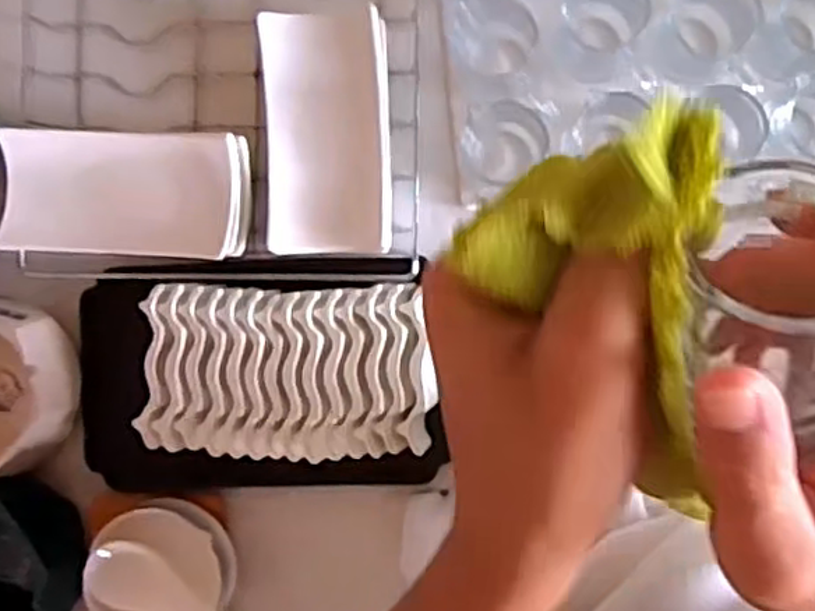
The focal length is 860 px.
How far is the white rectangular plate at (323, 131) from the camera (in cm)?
53.3
